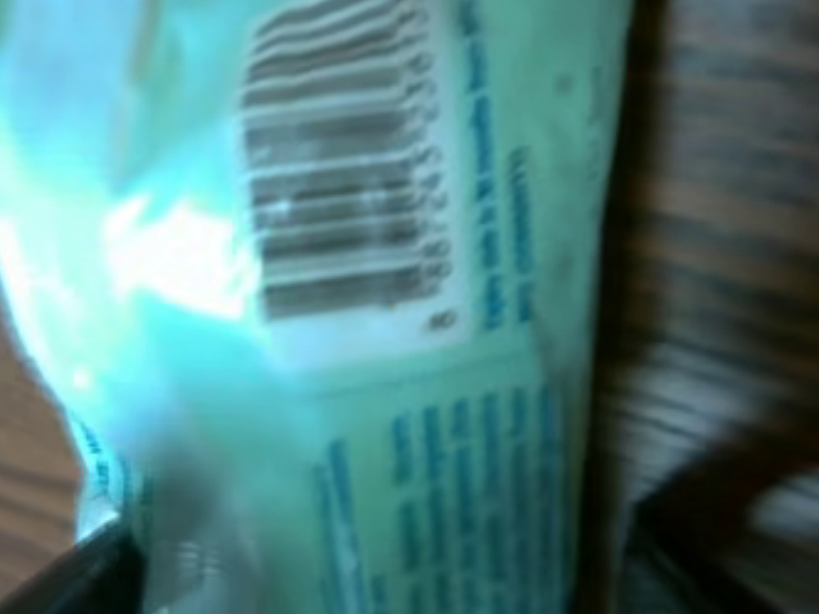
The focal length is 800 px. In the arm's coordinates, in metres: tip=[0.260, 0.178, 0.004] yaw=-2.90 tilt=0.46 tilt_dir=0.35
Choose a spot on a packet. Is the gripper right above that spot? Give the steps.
Packet: pixel (371, 568)
Spot straight below the gripper: (380, 564)
Error right in the picture ≈ 0.004 m
Error up in the picture ≈ 0.012 m
Picture right, in the arm's axes = (cos(yaw), sin(yaw)) = (cos(-2.90), sin(-2.90)) = (-0.971, -0.239)
Picture up, in the arm's axes = (-sin(yaw), cos(yaw)) = (0.239, -0.971)
Move = error right × picture right + error up × picture up = 0.004 × (-0.971, -0.239) + 0.012 × (0.239, -0.971) = (-0.001, -0.013) m
Goal = tip + move = (0.260, 0.178) + (-0.001, -0.013) = (0.259, 0.165) m
Distance to move = √((-0.001)² + (-0.013)²) = 0.013 m
Lined up (within 0.02 m)? 0.013 < 0.02, so yes
